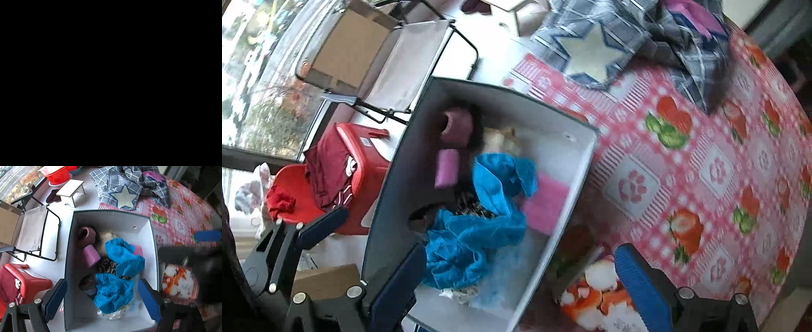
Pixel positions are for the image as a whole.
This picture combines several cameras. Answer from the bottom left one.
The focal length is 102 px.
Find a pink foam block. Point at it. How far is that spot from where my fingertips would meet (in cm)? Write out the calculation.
Where the fingertips would meet: at (102, 279), depth ≈ 13.1 cm
Pink foam block: at (91, 258), depth ≈ 24.2 cm
Forward = object depth - fingertip depth = 24.2 - 13.1 = 11.1 cm
Right of the fingertips ≈ -2.7 cm
Down from the fingertips ≈ -2.1 cm
Distance = sqrt(forward^2 + right^2 + down^2) = sqrt(11.1^2 + (-2.7)^2 + (-2.1)^2) = 11.6 cm
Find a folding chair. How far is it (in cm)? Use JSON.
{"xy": [33, 229], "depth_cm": 64.4}
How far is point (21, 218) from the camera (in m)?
0.666
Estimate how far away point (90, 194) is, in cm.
103.2
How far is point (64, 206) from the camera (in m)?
0.981
